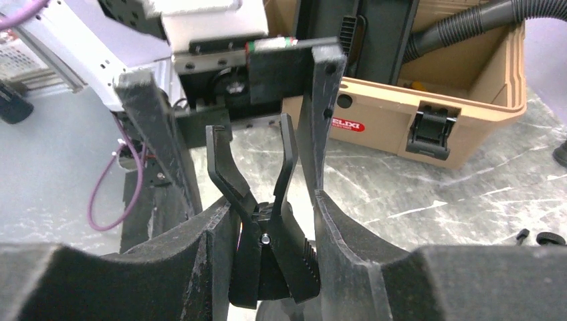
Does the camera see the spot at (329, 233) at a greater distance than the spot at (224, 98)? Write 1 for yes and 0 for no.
0
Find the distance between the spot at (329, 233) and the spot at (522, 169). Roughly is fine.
~558 millimetres.
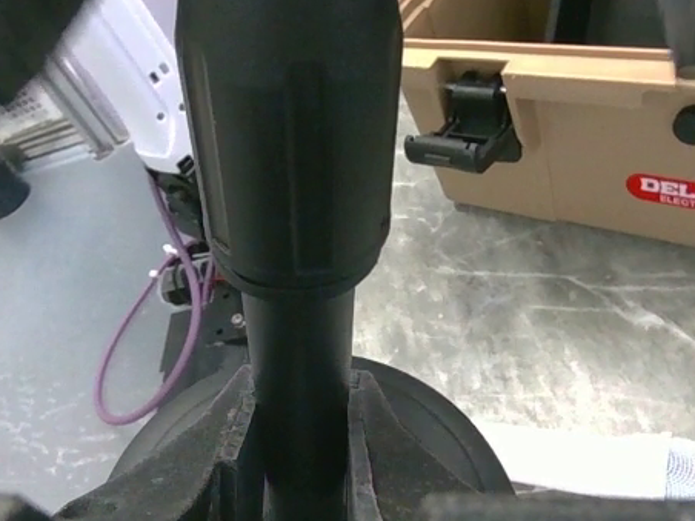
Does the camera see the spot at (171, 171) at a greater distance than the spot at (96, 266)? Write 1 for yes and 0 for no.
0
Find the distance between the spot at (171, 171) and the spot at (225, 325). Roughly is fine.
~147 millimetres.
